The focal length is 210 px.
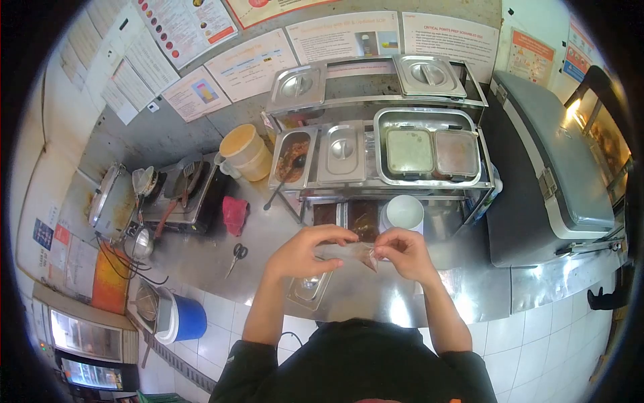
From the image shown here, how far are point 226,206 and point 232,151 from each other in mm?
233

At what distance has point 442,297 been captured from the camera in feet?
1.00

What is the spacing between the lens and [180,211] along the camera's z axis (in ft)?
2.49

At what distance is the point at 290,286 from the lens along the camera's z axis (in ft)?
2.00

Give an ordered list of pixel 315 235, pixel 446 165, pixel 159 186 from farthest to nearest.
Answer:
pixel 159 186, pixel 446 165, pixel 315 235

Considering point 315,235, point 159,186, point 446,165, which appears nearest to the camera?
point 315,235

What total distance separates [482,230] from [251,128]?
88.9cm

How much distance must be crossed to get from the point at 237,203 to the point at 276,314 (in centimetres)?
57.4

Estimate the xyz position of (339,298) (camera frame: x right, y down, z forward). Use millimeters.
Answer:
(40, 261, 587)

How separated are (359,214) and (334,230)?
0.33 metres

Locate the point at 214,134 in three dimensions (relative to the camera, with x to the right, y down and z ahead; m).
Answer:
(-0.516, -0.359, 0.805)

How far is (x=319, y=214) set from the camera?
684 millimetres

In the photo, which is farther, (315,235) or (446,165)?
(446,165)

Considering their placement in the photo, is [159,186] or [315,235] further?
[159,186]

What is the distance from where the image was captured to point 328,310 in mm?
587

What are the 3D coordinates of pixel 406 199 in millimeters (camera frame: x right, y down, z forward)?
(229, -35, 555)

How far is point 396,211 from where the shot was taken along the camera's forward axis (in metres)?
0.56

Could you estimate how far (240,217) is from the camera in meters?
0.76

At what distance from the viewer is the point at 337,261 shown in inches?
12.63

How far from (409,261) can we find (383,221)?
12.01 inches

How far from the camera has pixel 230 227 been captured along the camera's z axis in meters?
0.74

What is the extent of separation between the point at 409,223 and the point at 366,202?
0.505 feet
